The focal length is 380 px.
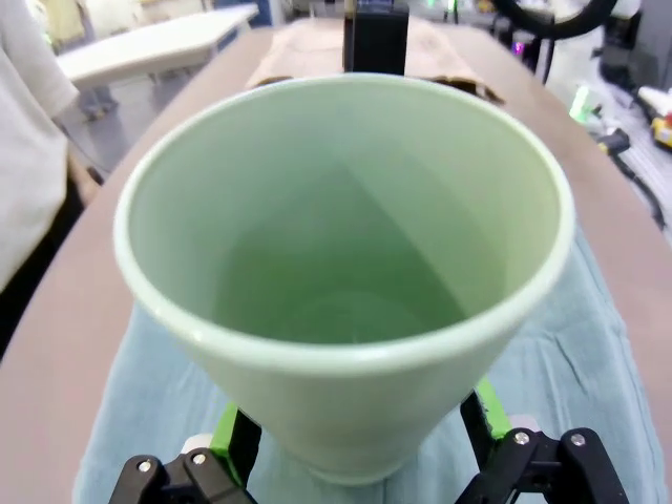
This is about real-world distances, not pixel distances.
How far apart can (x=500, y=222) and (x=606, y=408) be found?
0.16 m

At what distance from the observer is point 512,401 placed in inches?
7.45

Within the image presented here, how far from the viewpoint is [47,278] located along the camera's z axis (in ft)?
0.90

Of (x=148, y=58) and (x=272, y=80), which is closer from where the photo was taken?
(x=272, y=80)

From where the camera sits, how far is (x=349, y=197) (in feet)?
0.40

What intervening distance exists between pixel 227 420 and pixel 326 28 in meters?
0.82

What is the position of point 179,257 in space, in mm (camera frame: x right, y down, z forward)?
(-41, 0, 93)

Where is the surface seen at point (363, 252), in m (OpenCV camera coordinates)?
(0.010, -0.002, 0.133)

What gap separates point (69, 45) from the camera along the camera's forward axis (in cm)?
217.5

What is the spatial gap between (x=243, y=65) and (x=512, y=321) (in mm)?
681

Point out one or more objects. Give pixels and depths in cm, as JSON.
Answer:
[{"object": "cup", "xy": [347, 261], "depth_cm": 13.7}]

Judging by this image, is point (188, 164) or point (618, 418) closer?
point (188, 164)

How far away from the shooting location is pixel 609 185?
13.13 inches

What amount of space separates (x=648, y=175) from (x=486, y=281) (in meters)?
0.81

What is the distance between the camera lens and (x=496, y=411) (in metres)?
0.10

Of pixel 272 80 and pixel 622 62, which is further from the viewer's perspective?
pixel 622 62

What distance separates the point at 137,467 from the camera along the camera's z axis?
83 mm

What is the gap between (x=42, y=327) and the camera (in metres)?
0.24
